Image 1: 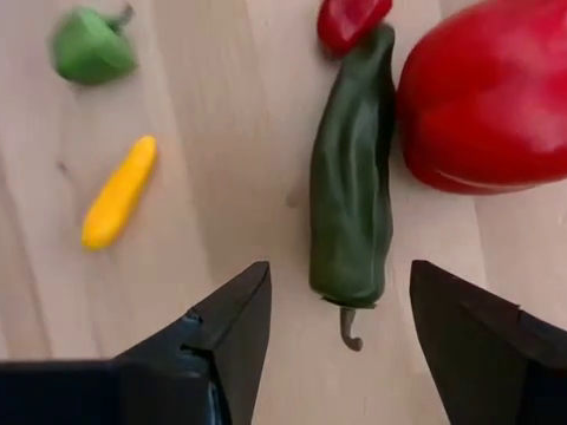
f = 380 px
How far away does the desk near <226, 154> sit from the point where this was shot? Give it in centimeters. 20.5 cm
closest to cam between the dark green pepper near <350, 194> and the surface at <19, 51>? The dark green pepper near <350, 194>
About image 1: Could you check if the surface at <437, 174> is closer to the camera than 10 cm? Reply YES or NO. NO
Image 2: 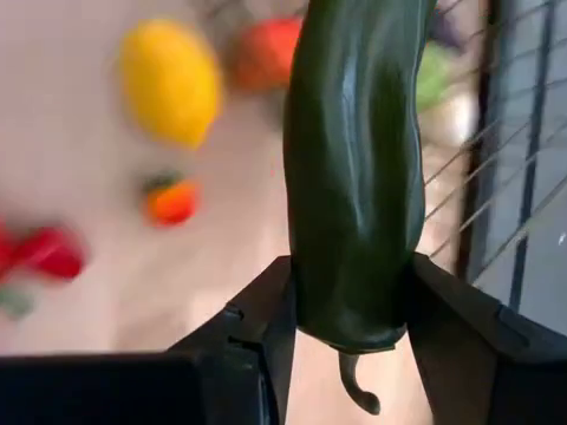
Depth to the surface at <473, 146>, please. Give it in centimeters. 35.3 cm
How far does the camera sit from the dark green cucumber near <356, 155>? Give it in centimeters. 8.9 cm
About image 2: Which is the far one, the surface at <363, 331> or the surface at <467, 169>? The surface at <467, 169>
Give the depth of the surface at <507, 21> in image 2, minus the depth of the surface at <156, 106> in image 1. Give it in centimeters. 13.8 cm
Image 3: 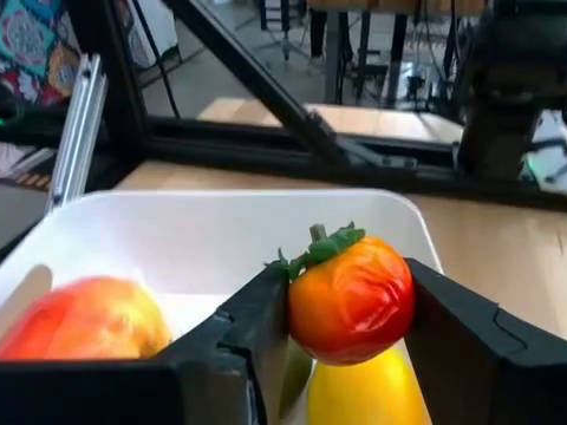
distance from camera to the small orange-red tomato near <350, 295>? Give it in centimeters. 8.7 cm
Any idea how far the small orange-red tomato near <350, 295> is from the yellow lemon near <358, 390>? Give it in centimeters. 8.4 cm
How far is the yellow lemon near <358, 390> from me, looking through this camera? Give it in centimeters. 15.2 cm
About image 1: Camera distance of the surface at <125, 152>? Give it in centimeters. 21.1 cm
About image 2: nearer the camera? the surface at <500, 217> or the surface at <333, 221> The surface at <333, 221>
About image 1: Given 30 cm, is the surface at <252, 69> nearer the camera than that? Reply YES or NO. YES
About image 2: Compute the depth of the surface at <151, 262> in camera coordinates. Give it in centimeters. 26.3 cm
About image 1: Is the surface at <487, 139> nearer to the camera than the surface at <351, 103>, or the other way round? The surface at <487, 139>
